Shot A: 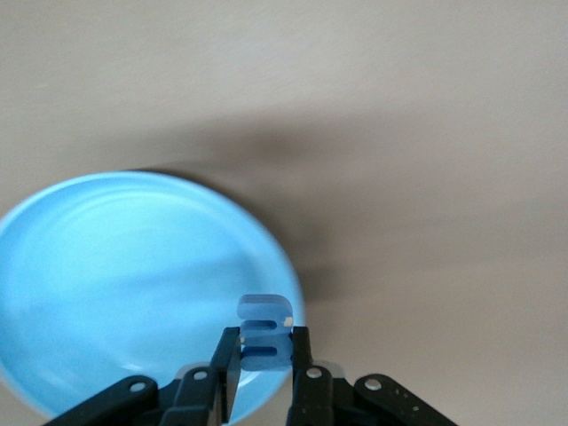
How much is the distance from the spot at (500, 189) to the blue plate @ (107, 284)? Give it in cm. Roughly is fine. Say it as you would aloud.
twenty-seven centimetres
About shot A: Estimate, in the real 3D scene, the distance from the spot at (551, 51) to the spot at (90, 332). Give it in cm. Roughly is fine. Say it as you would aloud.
thirty-five centimetres
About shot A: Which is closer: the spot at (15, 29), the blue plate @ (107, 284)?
the spot at (15, 29)
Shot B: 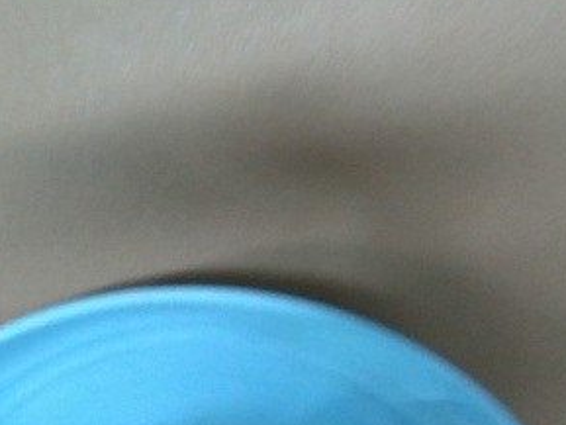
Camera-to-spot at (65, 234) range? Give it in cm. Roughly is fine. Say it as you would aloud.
nineteen centimetres
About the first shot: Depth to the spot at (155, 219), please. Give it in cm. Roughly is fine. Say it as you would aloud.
twenty-one centimetres
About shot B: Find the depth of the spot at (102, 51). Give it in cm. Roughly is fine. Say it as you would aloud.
nineteen centimetres
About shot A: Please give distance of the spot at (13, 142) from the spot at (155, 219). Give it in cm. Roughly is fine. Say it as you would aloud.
nine centimetres
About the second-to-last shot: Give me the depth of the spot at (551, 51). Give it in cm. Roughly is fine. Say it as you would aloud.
twenty-one centimetres
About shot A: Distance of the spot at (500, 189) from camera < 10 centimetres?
no
